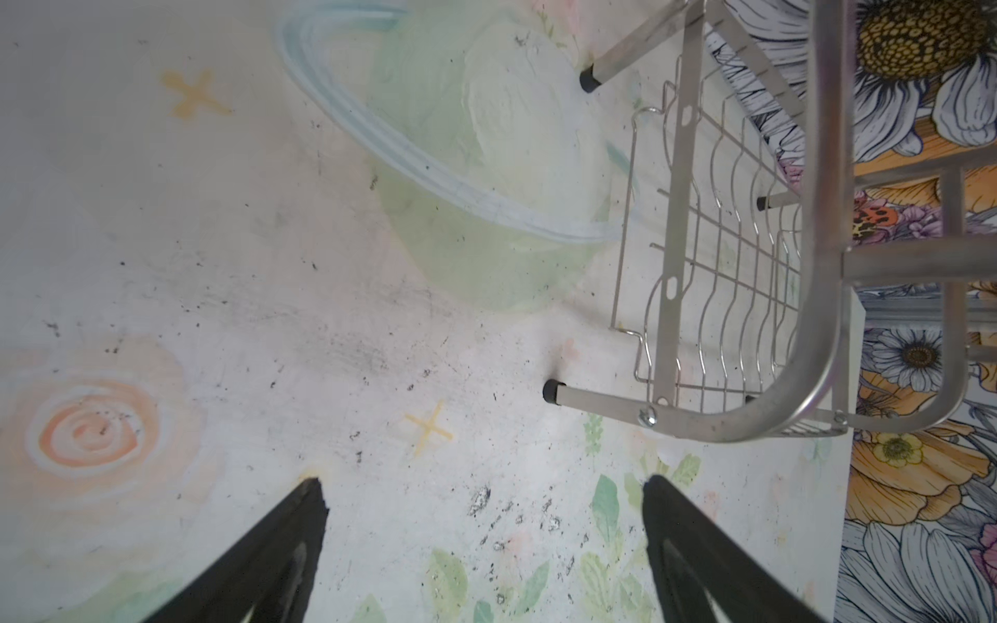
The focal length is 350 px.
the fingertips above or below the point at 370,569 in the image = above
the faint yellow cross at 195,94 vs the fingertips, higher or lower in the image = higher
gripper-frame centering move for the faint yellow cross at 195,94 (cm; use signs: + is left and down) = [12.5, -9.5]
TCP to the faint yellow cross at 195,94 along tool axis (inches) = 4.3
